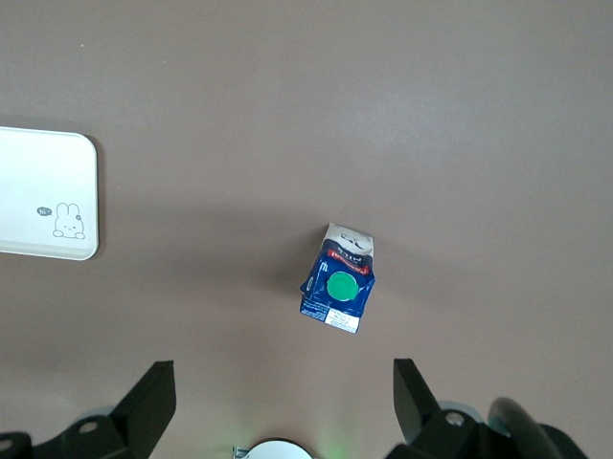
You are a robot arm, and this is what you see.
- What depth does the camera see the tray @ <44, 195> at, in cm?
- 64.2 cm
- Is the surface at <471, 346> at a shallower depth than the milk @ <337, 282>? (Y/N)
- N
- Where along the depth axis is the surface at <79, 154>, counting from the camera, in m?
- 0.622 m
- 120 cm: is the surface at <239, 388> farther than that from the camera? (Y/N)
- N
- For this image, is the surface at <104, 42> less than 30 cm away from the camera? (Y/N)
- N
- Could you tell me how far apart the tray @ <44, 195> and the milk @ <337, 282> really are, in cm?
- 55.6 cm
